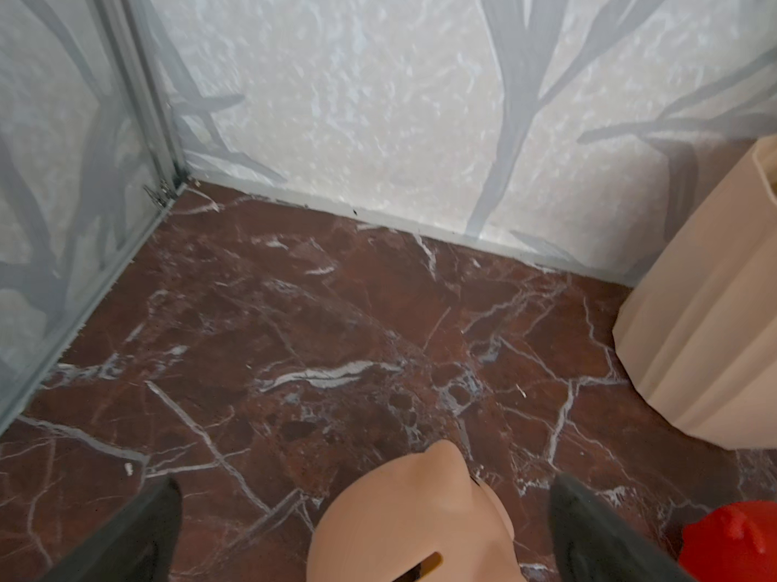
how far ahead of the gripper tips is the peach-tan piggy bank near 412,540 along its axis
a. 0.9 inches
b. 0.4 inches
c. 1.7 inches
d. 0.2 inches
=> c
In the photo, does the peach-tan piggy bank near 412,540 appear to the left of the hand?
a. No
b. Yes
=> a
